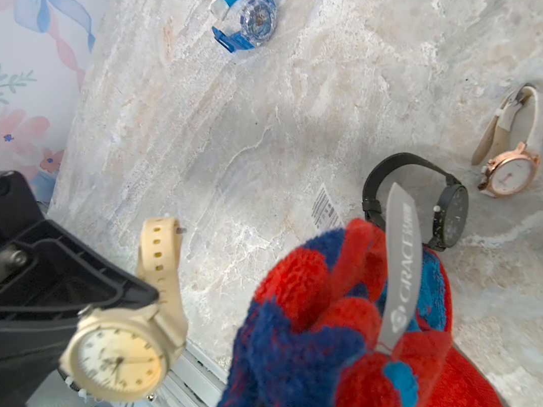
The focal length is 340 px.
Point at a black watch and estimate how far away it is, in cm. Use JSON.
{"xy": [453, 202], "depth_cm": 21.9}
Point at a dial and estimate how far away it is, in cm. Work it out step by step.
Location: (121, 363)
Edges: (77, 362), (161, 359)
Apparent span = √((161 - 77)² + (362 - 359)²) = 84 px
Actual span ≈ 2.7 cm
Distance from the camera = focal length × actual span / apparent span = 340 × 2.7 / 84 = 10.9 cm
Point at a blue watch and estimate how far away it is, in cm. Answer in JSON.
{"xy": [258, 9], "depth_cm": 33.4}
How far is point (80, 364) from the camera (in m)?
0.11
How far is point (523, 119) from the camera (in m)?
0.23
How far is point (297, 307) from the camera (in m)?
0.08
